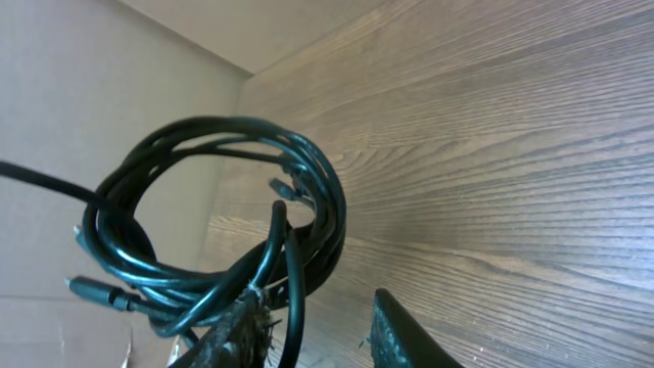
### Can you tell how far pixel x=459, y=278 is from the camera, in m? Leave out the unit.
0.33

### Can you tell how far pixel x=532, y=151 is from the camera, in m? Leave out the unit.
0.31

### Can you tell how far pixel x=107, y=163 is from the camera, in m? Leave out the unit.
0.73

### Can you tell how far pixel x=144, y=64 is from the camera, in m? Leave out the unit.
0.78

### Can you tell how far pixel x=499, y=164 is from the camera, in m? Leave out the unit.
0.33

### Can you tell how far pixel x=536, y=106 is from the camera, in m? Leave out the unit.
0.32

